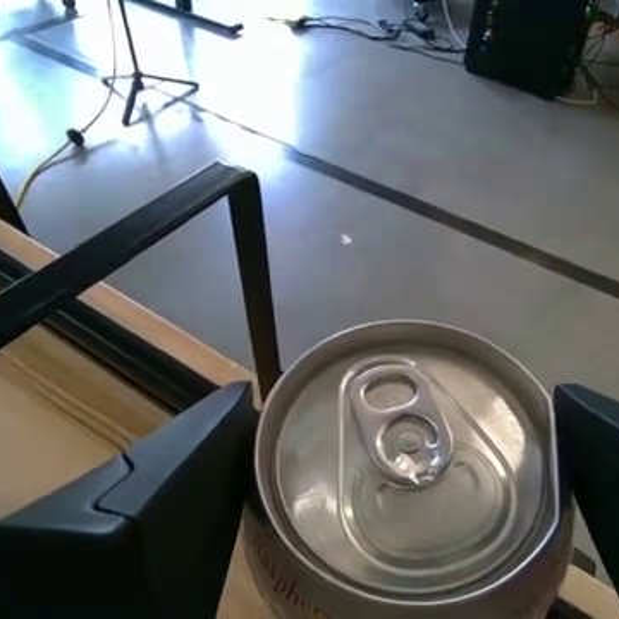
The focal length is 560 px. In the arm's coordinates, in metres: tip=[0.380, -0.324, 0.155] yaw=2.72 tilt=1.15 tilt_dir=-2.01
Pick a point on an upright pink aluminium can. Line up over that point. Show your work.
Upright pink aluminium can: at (401, 459)
Going straight down, the gripper lands at: (419, 405)
Error right in the picture ≈ -0.005 m
Error up in the picture ≈ -0.018 m
Picture right, in the arm's axes = (cos(yaw), sin(yaw)) = (cos(2.72), sin(2.72)) = (-0.912, 0.409)
Picture up, in the arm's axes = (-sin(yaw), cos(yaw)) = (-0.409, -0.912)
Move = error right × picture right + error up × picture up = -0.005 × (-0.912, 0.409) + (-0.018) × (-0.409, -0.912) = (0.012, 0.014) m
Goal = tip + move = (0.380, -0.324) + (0.012, 0.014) = (0.392, -0.310) m
Length of the move = √(0.012² + 0.014²) = 0.018 m
Lined up before the move (within 0.02 m)? 0.018 < 0.02, so yes
